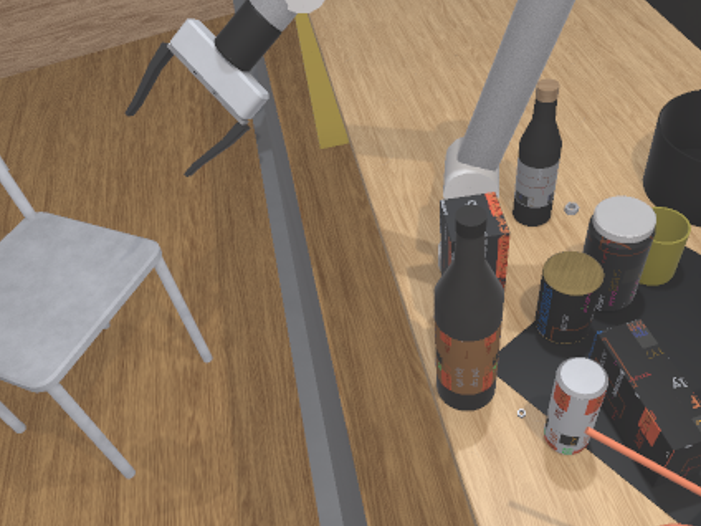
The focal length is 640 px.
1. Please compute the straight-line distance between the can at (574,404) and the jar at (620,247). Use cm.
23.1 cm
2. From where the camera sits, does the can at (574,404) lie nearer than the jar at (620,247)? Yes or no?
Yes
3. Distance of the bottle at (468,318) from the lens in cm?
66.4 cm
4. What's the distance from my viewpoint to point (118,209) in cm?
240.0 cm
5. Point (672,493) is how far from the bottle at (468,318) in cm?
31.3 cm
6. Does the gap between the lens and point (43,329) exceed 400 cm? Yes or no?
No
